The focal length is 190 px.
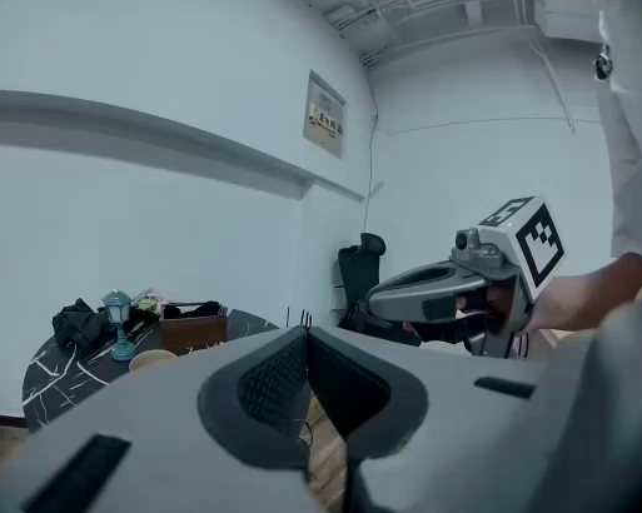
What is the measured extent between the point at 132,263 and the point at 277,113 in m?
1.02

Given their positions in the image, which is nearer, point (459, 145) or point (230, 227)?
point (230, 227)

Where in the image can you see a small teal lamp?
(120, 323)

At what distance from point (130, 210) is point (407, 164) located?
6.294 ft

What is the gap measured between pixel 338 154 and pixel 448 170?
2.991ft

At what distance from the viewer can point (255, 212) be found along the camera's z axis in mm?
1015

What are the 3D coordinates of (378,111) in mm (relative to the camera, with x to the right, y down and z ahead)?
(635, -1476, 1598)

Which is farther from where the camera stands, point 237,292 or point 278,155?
point 237,292

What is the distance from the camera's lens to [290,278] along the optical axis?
1.31m

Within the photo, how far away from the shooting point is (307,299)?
1398mm

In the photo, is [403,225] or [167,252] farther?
[403,225]

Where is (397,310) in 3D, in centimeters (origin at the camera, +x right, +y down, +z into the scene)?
(6.6, 4.7, 15.8)

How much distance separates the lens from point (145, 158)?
0.52 m

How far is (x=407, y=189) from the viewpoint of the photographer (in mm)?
1498

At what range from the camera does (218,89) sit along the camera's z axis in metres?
0.56

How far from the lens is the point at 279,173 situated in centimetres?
109.9

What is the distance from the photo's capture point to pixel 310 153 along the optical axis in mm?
1070

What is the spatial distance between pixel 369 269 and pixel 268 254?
2.826 ft
